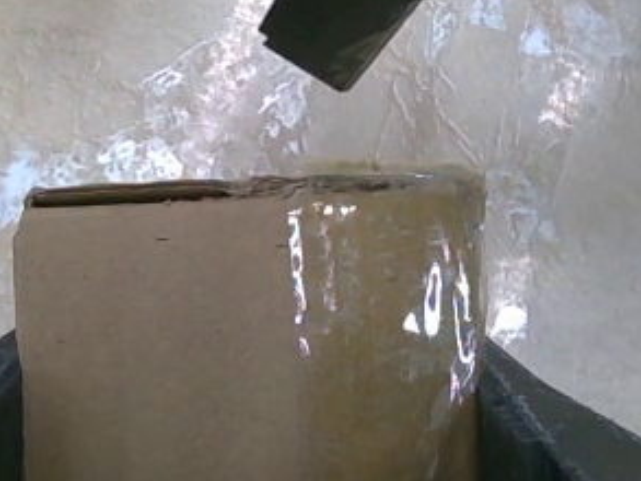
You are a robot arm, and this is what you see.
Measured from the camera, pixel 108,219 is 11 cm away.
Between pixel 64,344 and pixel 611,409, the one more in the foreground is pixel 64,344.
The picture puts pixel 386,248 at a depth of 11 cm.
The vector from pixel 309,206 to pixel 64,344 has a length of 4 cm.
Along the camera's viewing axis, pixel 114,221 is 11 cm out.
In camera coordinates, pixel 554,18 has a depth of 23 cm.
